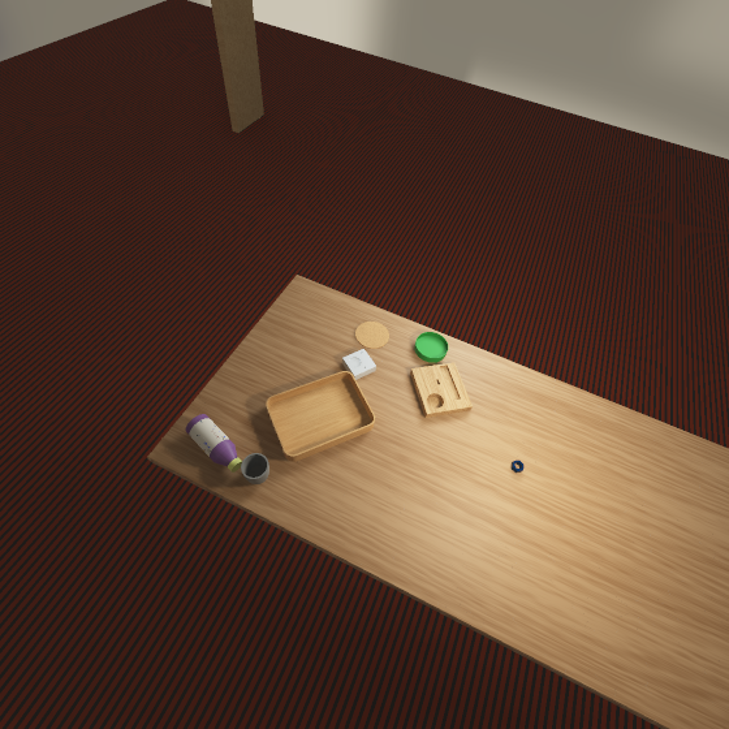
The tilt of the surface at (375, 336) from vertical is 90 deg.
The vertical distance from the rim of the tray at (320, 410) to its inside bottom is 31 mm.
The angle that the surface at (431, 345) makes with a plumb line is 90 deg.
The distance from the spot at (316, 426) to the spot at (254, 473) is 177 mm.
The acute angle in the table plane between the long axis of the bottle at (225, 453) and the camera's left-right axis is 42 deg.
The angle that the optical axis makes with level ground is 56 deg.
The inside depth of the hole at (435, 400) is 19 mm.
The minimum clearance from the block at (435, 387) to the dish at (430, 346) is 20 mm.
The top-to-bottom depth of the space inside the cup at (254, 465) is 51 mm.
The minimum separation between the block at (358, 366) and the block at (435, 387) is 94 mm.
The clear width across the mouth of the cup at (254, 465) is 51 mm.
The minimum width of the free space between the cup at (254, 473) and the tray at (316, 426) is 42 mm.
